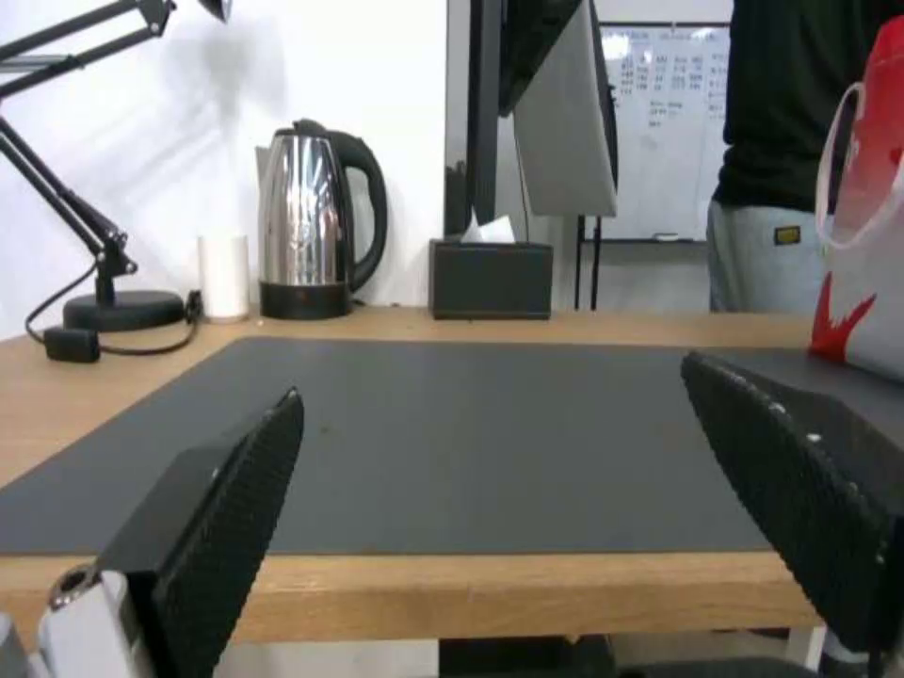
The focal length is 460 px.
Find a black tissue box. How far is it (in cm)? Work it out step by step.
Location: (490, 280)
Opposite edges: (429, 278), (552, 281)
Size in the image = √((552 - 429)² + (281 - 278)²) = 123 px
Real size ≈ 20.5 cm
Depth = focal length · real size / size in the image = 460 · 20.5 / 123 = 76.7 cm
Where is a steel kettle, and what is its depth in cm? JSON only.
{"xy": [315, 220], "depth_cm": 68.8}
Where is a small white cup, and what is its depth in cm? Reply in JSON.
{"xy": [225, 277], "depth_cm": 66.0}
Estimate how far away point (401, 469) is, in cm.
28.6
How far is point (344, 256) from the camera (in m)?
0.738
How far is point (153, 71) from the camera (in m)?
0.766
